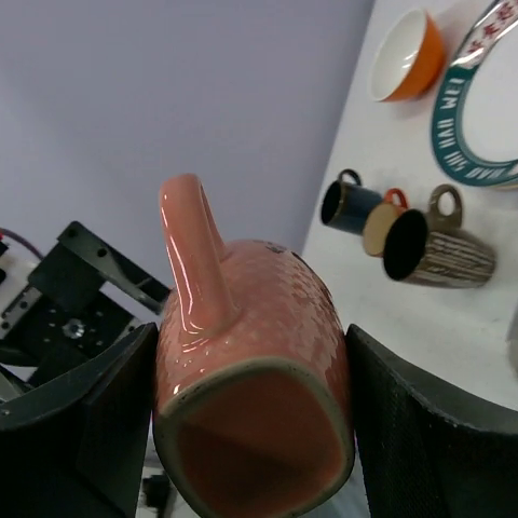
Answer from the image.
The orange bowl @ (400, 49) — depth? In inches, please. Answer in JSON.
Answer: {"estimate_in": 22.5}
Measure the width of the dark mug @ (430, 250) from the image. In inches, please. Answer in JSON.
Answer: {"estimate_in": 3.0}
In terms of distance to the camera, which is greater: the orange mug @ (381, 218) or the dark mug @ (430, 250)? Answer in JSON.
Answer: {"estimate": "orange mug"}
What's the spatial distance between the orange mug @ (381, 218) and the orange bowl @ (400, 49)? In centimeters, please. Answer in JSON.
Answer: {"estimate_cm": 26.1}
